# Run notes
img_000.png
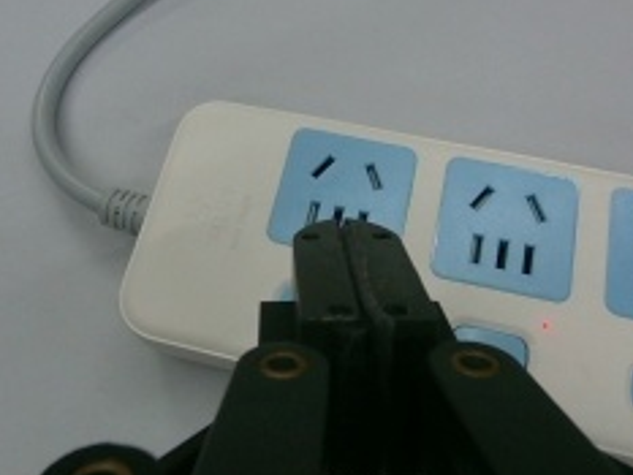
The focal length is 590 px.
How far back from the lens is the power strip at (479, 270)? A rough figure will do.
147 mm

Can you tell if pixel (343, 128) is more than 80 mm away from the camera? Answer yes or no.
Yes

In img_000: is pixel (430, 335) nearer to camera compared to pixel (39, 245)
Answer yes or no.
Yes

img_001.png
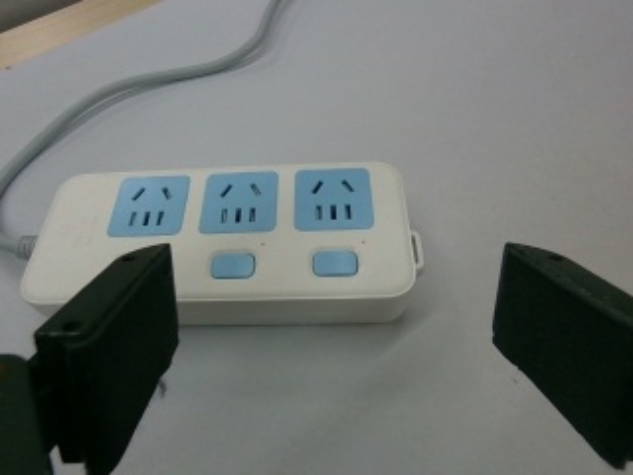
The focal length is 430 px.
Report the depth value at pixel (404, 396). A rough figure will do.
174 mm

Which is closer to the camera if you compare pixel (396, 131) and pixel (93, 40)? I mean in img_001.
Pixel (396, 131)

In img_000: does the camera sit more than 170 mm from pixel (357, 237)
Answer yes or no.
No

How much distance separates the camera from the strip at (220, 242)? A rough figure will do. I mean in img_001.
182 mm

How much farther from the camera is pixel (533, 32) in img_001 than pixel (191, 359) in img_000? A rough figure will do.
155 mm

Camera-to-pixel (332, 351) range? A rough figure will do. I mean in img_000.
81 mm

